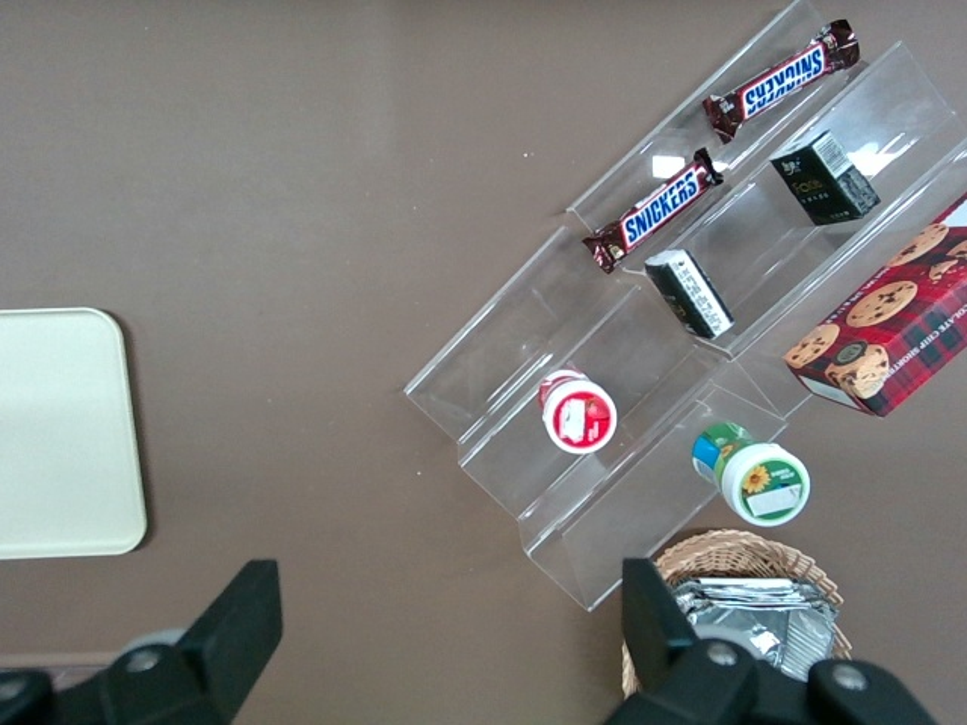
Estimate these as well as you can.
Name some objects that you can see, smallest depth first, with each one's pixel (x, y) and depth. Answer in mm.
green and white jar: [765, 484], 366 mm
red and white jar: [579, 416], 409 mm
chocolate candy bar: [682, 283], 422 mm
small black box: [819, 174], 433 mm
chocolate candy bar: [620, 237], 503 mm
clear plastic organizer: [577, 518], 538 mm
clear plastic organizer: [520, 334], 602 mm
wicker basket: [713, 553], 620 mm

